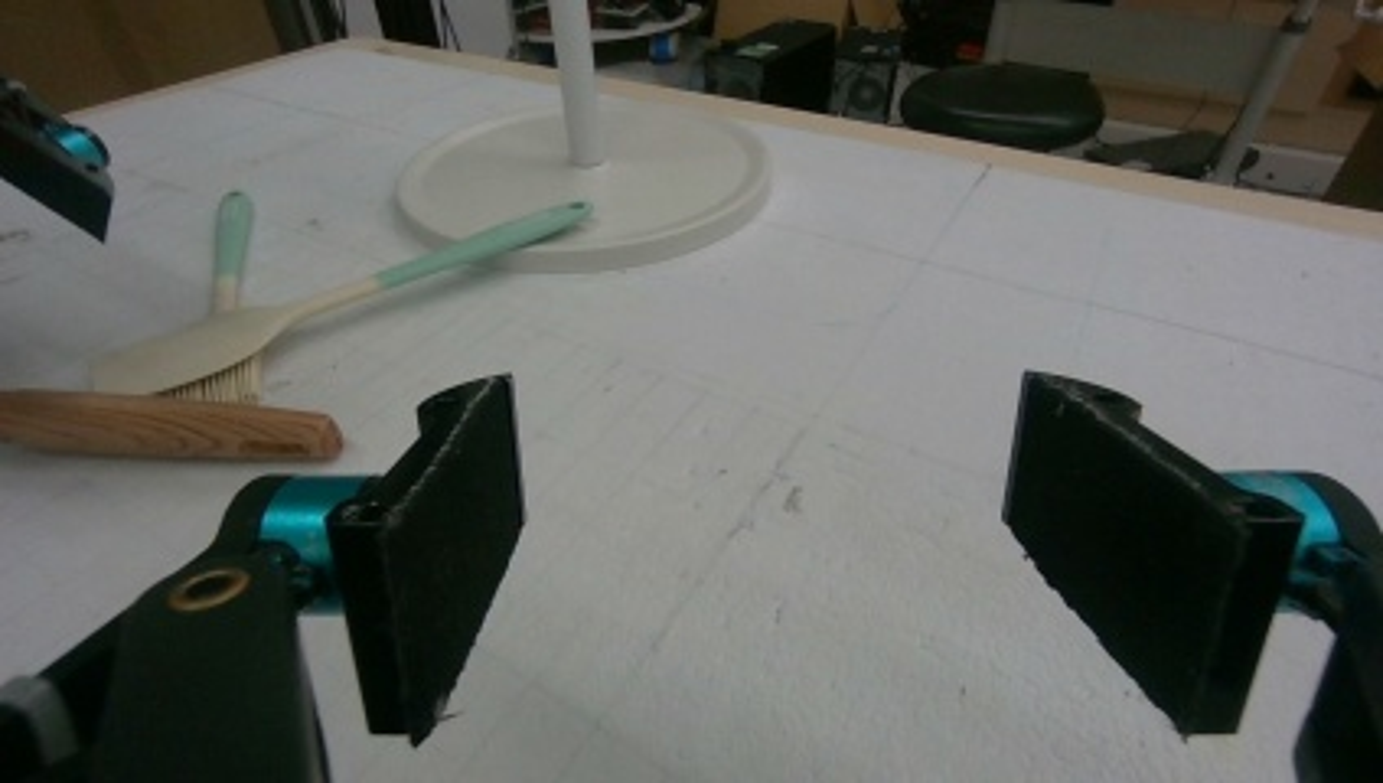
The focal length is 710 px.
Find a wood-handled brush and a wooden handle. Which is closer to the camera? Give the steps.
Wood-handled brush: at (184, 357), depth ≈ 27.0 cm
Wooden handle: at (73, 422), depth ≈ 22.6 cm
Depths: 22.6 < 27.0
Answer: wooden handle
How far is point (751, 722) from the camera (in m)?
0.168
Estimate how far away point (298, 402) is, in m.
0.261
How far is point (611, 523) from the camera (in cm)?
21.5
